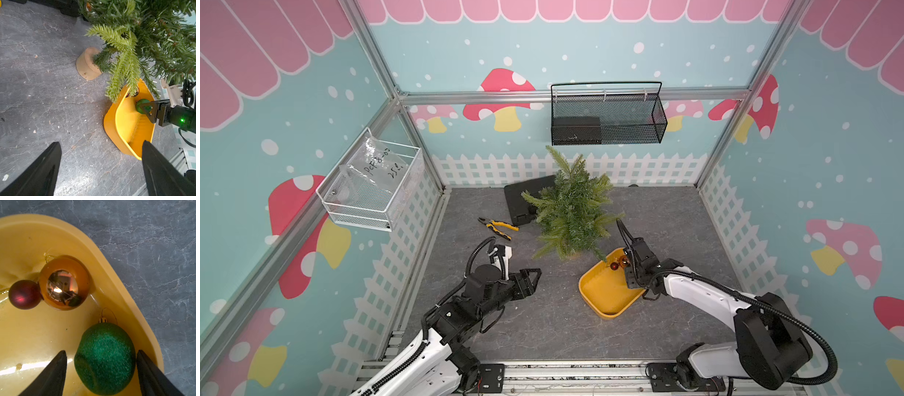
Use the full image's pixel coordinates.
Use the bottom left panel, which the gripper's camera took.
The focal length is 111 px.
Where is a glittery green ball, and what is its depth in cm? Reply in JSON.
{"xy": [105, 358], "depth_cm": 8.0}
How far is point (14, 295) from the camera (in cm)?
10.2
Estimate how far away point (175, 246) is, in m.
0.17
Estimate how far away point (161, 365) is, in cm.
8.7
